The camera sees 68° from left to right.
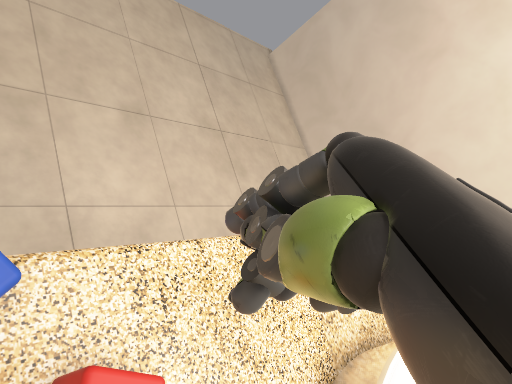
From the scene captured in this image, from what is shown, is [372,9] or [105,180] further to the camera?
[372,9]

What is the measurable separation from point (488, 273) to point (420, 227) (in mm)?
16

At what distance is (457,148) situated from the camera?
2.098m

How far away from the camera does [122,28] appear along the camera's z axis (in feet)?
6.156

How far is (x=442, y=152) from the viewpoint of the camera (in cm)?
214.7

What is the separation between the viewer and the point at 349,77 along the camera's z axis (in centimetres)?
252.6

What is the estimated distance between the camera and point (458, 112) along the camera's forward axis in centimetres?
210.0

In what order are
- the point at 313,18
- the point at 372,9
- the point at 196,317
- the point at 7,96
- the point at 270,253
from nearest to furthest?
the point at 270,253
the point at 196,317
the point at 7,96
the point at 372,9
the point at 313,18

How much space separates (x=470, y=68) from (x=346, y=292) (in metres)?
2.384

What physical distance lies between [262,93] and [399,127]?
3.058ft

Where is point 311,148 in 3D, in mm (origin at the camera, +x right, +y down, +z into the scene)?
(391, -307, 2699)

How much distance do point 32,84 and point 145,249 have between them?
1303 mm

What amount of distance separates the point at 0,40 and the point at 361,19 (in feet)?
6.665

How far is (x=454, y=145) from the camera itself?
210.9 centimetres

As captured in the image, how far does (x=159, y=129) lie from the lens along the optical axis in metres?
1.752

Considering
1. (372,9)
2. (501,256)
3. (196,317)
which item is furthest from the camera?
(372,9)

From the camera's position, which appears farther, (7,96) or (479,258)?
(7,96)

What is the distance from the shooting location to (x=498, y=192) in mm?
1970

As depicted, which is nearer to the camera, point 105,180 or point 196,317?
point 196,317

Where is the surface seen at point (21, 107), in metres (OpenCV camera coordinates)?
(-0.803, -0.290, 1.312)

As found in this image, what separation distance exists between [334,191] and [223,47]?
2.604 metres

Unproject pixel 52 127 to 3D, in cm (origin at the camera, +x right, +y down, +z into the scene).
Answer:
(-72.5, -23.0, 136.3)

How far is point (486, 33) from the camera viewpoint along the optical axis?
2.024m
